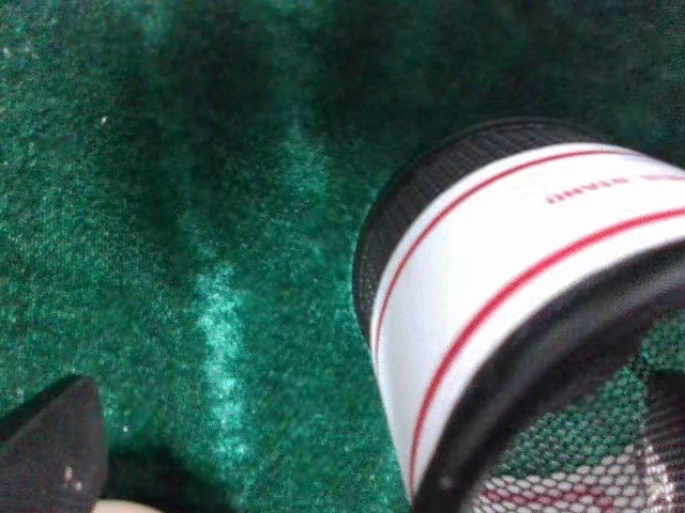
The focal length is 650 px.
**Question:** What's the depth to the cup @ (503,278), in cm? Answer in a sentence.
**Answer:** The z-distance from the camera to the cup @ (503,278) is 9.0 centimetres.

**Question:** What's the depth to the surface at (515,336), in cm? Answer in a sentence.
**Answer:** The z-distance from the camera to the surface at (515,336) is 7.9 centimetres.

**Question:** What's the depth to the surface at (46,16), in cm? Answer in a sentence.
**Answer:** The z-distance from the camera to the surface at (46,16) is 13.5 centimetres.

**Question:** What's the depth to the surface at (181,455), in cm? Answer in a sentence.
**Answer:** The z-distance from the camera to the surface at (181,455) is 17.6 centimetres.

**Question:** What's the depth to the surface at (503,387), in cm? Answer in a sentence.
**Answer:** The z-distance from the camera to the surface at (503,387) is 7.7 centimetres.

